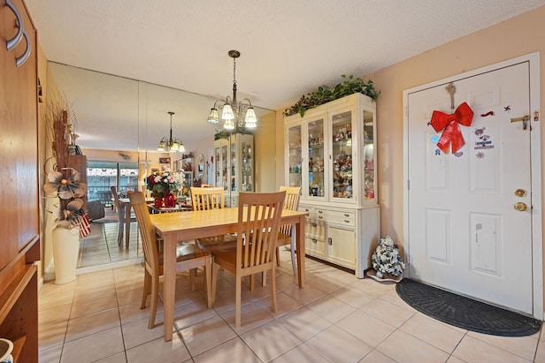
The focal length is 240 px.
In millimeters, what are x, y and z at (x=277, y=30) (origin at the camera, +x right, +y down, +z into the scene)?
(46, -1336, 2134)

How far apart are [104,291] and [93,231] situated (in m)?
0.90

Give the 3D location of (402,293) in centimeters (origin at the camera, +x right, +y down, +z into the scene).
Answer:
(127, 109, 233)

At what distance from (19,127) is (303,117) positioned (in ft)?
9.88

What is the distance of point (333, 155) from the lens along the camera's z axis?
3.17 m

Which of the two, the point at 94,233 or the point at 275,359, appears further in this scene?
the point at 94,233

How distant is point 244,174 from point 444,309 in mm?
3475

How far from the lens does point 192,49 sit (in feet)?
7.97

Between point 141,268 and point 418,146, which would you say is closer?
point 418,146

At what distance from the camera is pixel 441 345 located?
161 centimetres

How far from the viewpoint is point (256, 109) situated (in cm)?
446

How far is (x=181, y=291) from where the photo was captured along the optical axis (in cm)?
244

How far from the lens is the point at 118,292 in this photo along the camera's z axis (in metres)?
2.40

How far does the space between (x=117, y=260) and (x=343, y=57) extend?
366 centimetres

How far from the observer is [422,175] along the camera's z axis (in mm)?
2539

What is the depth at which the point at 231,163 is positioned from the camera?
451 cm

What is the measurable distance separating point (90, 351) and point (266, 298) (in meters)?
1.31

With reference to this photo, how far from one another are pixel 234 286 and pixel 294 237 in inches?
32.3

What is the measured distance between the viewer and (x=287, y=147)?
150 inches

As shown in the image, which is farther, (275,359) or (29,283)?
(275,359)

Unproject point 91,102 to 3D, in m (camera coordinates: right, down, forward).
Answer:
(-2.23, -0.97, 3.02)

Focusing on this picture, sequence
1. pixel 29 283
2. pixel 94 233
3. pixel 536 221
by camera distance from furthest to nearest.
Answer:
pixel 94 233 → pixel 536 221 → pixel 29 283

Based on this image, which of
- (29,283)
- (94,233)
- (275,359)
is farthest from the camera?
(94,233)
